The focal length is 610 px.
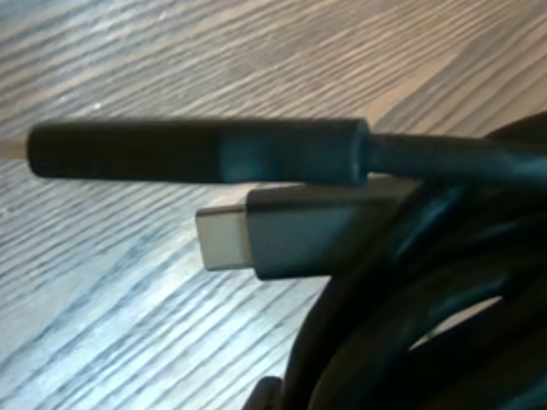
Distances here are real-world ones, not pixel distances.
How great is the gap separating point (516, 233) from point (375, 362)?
0.075 feet

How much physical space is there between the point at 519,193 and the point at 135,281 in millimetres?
172

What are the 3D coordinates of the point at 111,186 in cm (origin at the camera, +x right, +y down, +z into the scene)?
(-5.3, -0.6, 20.7)

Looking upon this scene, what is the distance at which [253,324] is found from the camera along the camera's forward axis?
0.247m

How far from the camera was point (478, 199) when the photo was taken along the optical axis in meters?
0.071

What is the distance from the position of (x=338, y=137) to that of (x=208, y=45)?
15.0 cm

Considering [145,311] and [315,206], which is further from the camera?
[145,311]

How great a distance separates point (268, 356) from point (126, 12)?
0.143 m

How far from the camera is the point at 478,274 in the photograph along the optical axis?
70 mm

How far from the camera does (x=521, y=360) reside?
62 millimetres

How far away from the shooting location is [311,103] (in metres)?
0.230

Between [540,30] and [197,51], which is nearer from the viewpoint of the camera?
[197,51]

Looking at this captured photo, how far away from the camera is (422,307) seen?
71mm

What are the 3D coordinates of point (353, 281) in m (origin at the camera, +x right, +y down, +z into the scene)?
(0.010, 0.010, 0.076)

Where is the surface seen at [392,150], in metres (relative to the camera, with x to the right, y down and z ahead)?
(0.014, -0.006, 0.068)

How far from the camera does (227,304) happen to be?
0.784 ft

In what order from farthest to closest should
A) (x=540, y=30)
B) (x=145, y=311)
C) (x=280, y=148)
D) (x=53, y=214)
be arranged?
(x=540, y=30) → (x=145, y=311) → (x=53, y=214) → (x=280, y=148)

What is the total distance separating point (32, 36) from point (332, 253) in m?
0.145

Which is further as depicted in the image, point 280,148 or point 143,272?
point 143,272

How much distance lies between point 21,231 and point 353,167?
15.8 cm

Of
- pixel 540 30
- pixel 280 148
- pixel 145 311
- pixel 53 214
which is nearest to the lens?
pixel 280 148

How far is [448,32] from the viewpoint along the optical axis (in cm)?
24.8

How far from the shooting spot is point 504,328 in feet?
0.215
